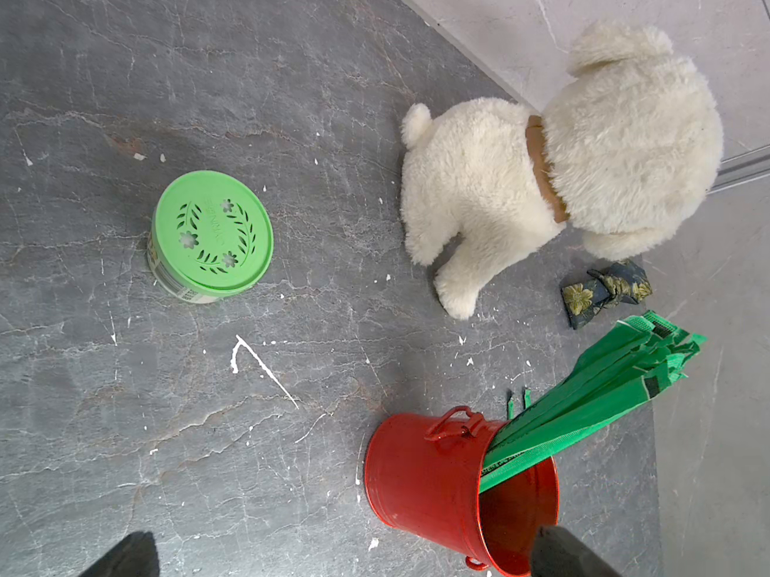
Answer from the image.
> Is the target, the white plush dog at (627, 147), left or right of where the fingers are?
Easy: right.
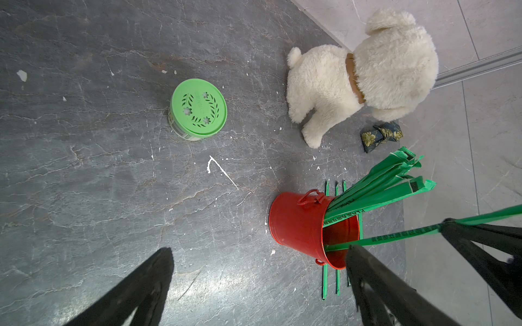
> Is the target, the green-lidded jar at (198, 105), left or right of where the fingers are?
Easy: left.
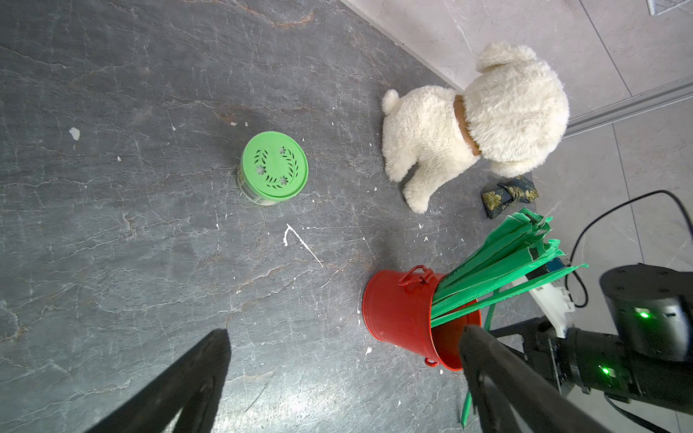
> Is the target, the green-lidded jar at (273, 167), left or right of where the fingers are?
Easy: left.
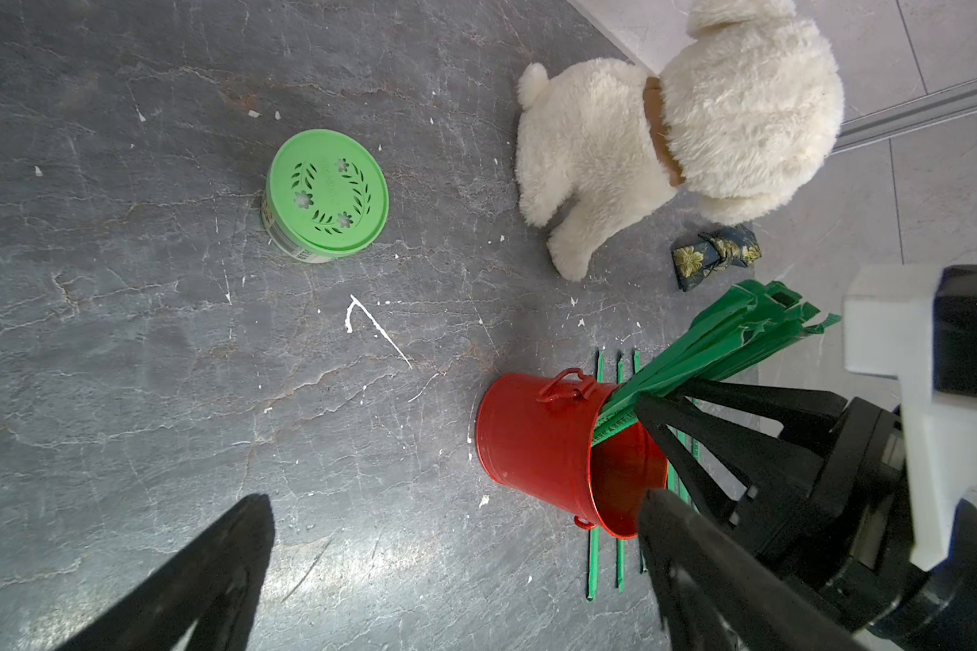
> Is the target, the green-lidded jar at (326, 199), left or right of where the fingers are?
Easy: left.
